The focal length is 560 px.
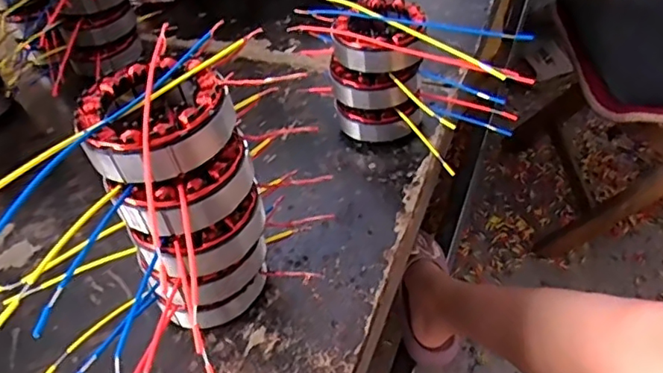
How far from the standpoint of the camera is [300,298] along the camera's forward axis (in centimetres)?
43.9

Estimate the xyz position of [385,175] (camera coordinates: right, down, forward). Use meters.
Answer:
(0.052, -0.010, 0.524)

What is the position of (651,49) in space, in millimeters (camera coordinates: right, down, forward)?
(563, -241, 961)

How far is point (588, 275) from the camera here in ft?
3.404

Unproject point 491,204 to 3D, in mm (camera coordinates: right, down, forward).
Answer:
(341, 39, 1176)

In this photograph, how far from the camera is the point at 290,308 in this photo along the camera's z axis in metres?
0.434

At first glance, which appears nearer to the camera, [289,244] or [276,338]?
[276,338]

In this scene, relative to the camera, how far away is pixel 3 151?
625 mm

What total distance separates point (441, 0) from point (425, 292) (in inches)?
15.90

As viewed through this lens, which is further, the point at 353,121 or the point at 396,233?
the point at 353,121

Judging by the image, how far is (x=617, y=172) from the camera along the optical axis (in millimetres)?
1183

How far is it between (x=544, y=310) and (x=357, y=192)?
9.48 inches

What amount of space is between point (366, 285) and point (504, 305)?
286mm

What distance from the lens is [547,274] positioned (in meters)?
1.049

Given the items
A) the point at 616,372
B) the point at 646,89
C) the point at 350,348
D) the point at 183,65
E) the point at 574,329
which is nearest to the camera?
the point at 183,65

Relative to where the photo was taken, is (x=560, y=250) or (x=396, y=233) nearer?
(x=396, y=233)

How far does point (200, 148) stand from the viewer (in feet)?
1.088

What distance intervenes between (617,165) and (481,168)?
29.4cm

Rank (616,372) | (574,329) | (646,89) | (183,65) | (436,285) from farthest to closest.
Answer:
1. (646,89)
2. (436,285)
3. (574,329)
4. (616,372)
5. (183,65)

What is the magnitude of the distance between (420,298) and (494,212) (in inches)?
17.53

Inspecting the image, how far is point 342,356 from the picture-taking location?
39.9 centimetres

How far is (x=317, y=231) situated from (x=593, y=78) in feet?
2.054

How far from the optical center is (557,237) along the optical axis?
41.63 inches
